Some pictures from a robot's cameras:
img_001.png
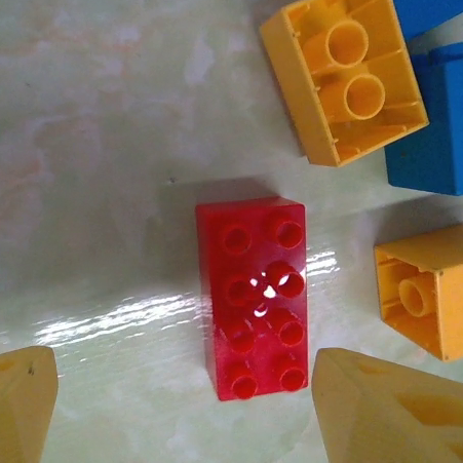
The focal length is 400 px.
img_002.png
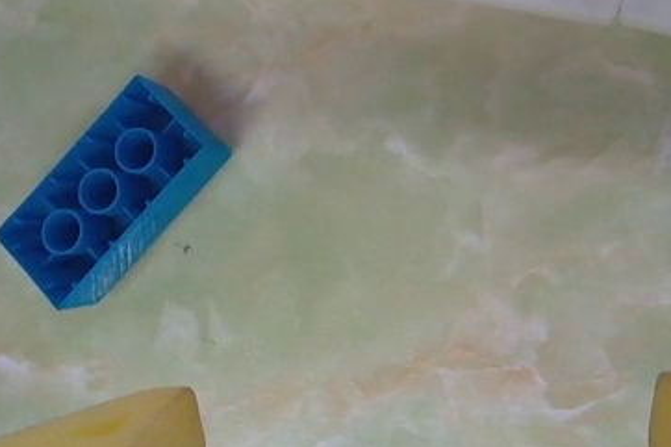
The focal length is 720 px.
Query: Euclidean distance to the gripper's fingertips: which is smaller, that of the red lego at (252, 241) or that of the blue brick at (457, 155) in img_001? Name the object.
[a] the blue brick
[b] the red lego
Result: b
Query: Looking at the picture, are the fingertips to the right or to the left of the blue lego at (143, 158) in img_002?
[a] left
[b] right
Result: b
